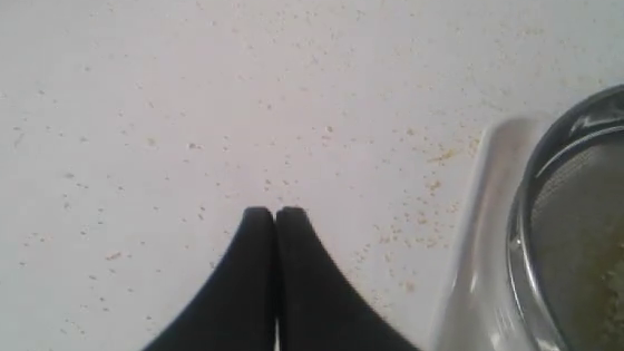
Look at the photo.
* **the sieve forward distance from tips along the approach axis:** 0.168 m.
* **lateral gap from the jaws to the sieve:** Right by 0.168 m.
